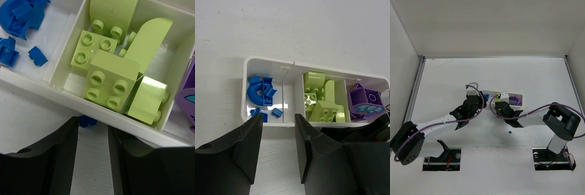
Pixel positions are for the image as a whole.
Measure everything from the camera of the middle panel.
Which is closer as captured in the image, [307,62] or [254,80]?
[254,80]

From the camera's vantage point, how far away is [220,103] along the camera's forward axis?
0.802ft

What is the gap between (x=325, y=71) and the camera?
26.6 centimetres

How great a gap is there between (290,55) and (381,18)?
1.143 ft

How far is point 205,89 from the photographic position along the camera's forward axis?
0.242 metres

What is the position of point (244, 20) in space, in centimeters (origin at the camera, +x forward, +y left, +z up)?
(30.2, 9.3, 14.8)

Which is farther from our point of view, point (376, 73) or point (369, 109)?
point (376, 73)

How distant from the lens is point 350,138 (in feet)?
0.565

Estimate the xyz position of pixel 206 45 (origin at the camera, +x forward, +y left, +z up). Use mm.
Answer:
(261, 145, 87)

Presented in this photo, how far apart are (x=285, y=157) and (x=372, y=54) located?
1.124 feet

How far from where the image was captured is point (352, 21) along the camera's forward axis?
1.392ft

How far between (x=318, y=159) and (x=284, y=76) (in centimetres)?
23.2

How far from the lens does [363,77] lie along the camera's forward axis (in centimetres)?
29.9

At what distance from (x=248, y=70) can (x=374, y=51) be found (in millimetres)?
345

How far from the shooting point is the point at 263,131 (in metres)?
0.258

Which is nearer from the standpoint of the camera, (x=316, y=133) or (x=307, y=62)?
(x=316, y=133)

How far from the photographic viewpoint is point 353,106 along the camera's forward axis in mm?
266
